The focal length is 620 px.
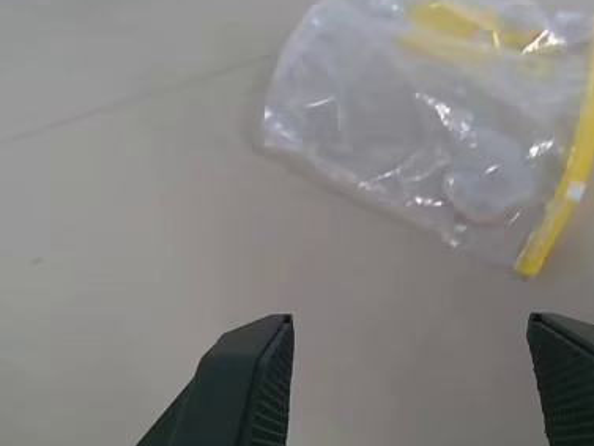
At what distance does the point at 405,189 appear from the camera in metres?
0.241

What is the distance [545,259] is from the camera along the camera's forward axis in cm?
21.7

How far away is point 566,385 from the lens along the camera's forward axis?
0.267ft

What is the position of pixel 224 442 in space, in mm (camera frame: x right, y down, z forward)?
(-8, 23, 64)

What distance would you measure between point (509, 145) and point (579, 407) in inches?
6.92

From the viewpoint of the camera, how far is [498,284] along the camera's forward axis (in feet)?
0.695

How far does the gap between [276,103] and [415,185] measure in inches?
2.82

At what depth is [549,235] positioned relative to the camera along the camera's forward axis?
0.213m

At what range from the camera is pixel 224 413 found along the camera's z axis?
68mm

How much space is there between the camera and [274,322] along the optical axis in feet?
0.298

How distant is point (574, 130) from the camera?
0.760ft

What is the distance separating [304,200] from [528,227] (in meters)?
0.085

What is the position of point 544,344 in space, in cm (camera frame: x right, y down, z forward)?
(3.7, 1.8, 9.0)

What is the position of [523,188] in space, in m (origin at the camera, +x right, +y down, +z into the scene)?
(0.085, -0.013, 0.229)

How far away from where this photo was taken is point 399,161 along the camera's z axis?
0.247 m
